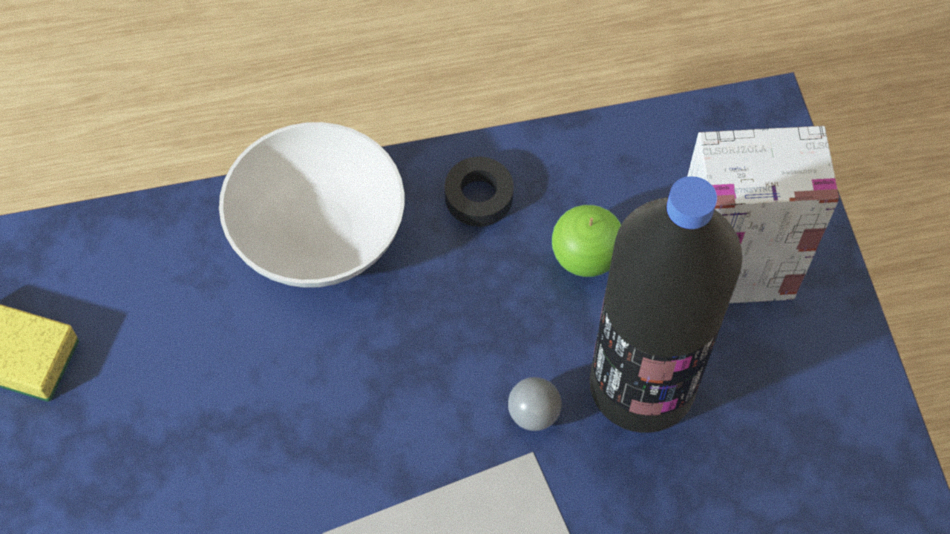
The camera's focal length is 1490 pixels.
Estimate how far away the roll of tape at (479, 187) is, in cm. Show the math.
True span ≈ 6.4 cm
Endpoints: (479, 156), (479, 226)
Span in the image = 226 - 156 = 70 px
Depth = focal length * true span / span in the image = 1490 * 6.4 / 70 = 136.2 cm
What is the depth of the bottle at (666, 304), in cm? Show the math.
True span ≈ 8.5 cm
Endpoints: (607, 284), (721, 323)
Span in the image = sqrt((721 - 607)^2 + (323 - 284)^2) = 120 px
Depth = focal length * true span / span in the image = 1490 * 8.5 / 120 = 105.5 cm
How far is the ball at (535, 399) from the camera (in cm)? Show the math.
True span ≈ 4.2 cm
Endpoints: (535, 377), (535, 430)
Span in the image = 430 - 377 = 53 px
Depth = focal length * true span / span in the image = 1490 * 4.2 / 53 = 118.1 cm
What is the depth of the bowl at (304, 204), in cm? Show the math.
True span ≈ 15.4 cm
Endpoints: (220, 204), (403, 204)
Span in the image = 403 - 220 = 183 px
Depth = focal length * true span / span in the image = 1490 * 15.4 / 183 = 125.4 cm
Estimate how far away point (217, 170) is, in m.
2.094
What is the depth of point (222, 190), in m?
1.247
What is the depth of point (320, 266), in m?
1.269
